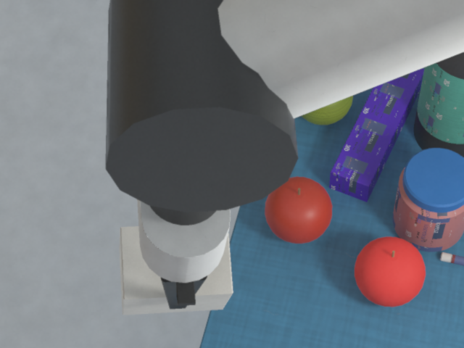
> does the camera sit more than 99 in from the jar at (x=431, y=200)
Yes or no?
No.
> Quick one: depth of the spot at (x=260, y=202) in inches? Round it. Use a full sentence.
The spot at (x=260, y=202) lies at roughly 47 in from the camera.
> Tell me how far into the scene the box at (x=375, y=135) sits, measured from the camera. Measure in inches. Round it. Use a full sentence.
By my estimate, the box at (x=375, y=135) is 47 in from the camera.
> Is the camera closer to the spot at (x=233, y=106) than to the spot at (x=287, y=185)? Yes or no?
Yes.
